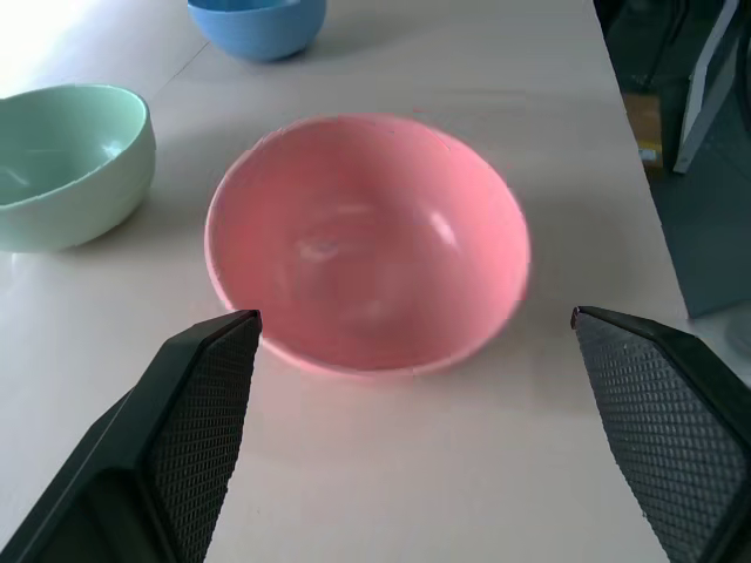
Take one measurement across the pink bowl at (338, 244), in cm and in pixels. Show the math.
Physical size ≈ 13.5 cm
Edge pixels: (204, 244), (529, 244)
Apparent size = 529 − 204 = 325 px
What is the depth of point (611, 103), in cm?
34.2
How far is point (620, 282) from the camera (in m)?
0.234
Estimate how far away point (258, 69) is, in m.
0.408
